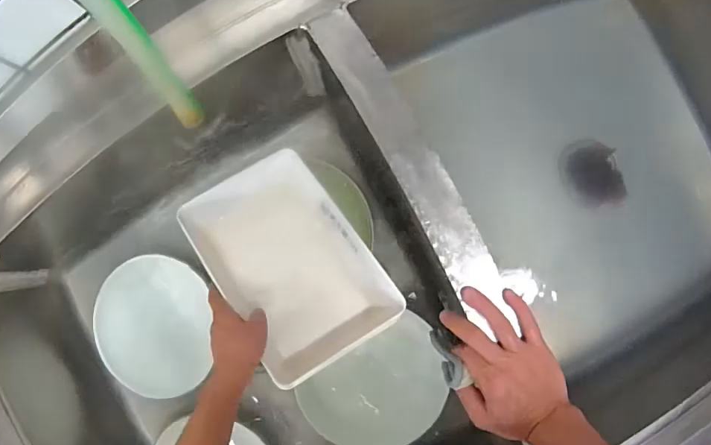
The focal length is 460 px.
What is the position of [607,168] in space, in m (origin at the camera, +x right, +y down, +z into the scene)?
(0.438, -0.115, 0.717)

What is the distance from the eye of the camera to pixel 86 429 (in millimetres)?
644

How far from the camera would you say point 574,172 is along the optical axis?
738 millimetres

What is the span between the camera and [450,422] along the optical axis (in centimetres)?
64.7

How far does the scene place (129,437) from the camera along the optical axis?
658 millimetres

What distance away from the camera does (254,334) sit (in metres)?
0.510

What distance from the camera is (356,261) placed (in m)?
0.637

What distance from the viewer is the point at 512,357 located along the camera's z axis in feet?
1.385

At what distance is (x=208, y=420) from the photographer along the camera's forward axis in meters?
0.400

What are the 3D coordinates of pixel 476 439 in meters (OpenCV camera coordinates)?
(0.190, 0.321, 0.623)

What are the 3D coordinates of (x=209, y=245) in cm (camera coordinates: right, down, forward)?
(-21.2, 2.9, 64.7)

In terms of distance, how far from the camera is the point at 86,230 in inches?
27.62
